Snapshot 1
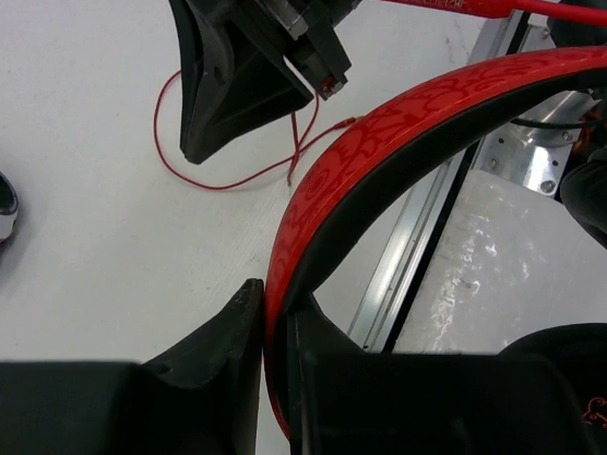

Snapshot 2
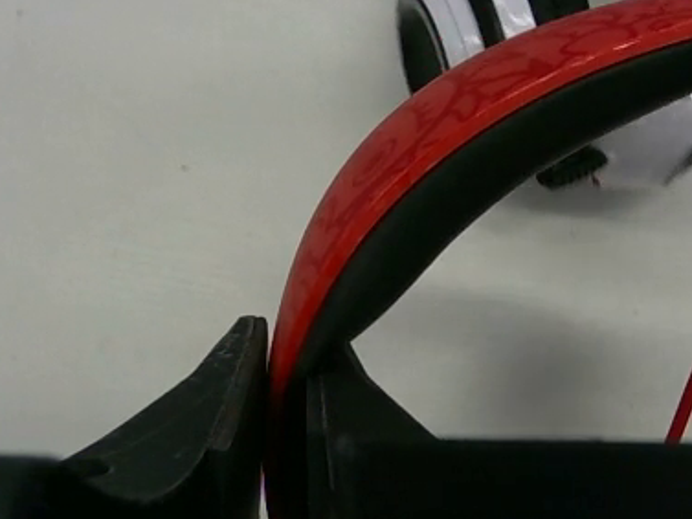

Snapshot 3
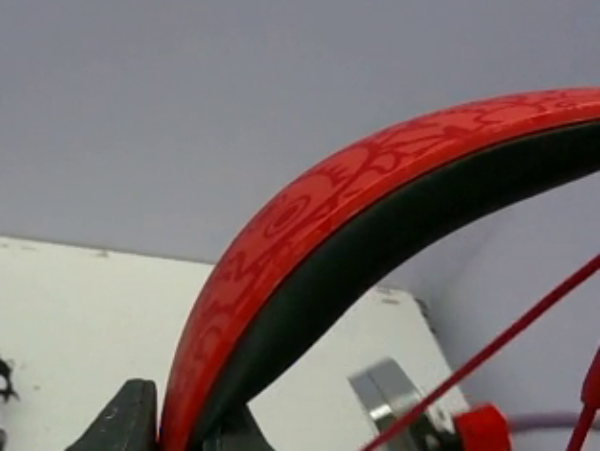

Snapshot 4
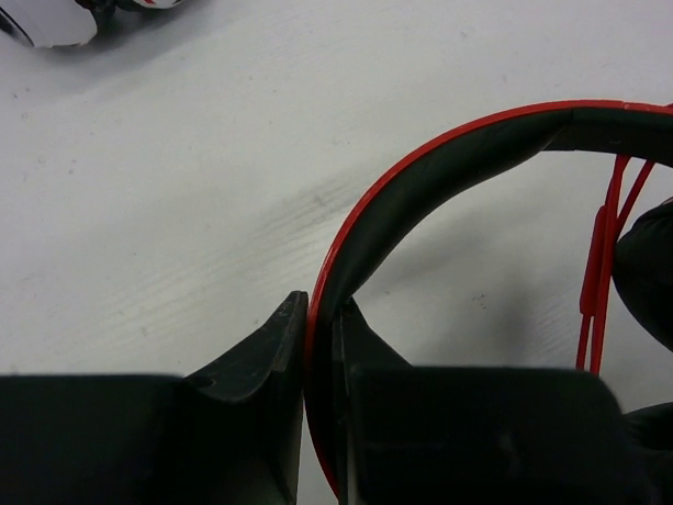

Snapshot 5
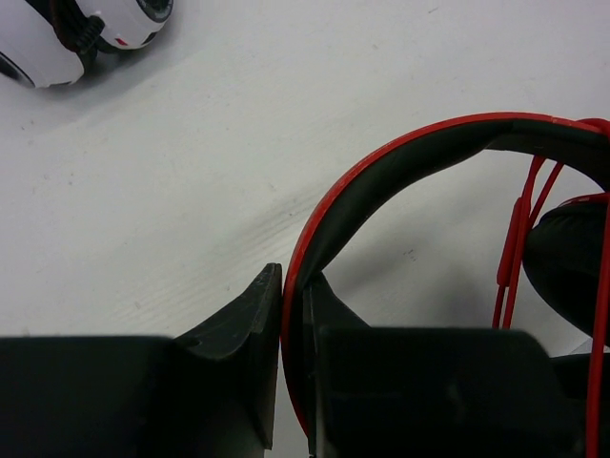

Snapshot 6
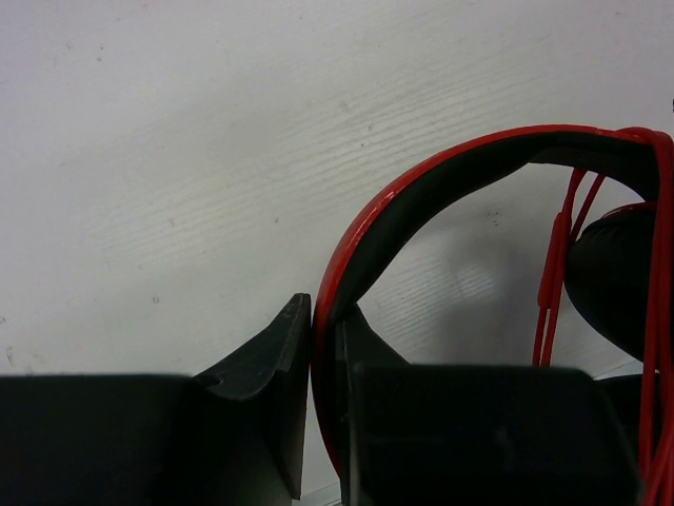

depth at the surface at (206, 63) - 23.7 centimetres
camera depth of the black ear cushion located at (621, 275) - 14.2 centimetres
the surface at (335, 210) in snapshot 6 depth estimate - 24.2 centimetres
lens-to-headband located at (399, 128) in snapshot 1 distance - 10.1 centimetres
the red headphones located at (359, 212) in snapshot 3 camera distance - 10.9 centimetres
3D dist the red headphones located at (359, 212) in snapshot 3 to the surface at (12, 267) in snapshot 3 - 73.6 centimetres
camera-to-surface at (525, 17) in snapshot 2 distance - 24.7 centimetres
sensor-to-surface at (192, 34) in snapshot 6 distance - 23.5 centimetres
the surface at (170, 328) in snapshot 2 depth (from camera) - 32.1 centimetres
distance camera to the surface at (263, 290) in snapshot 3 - 10.8 centimetres
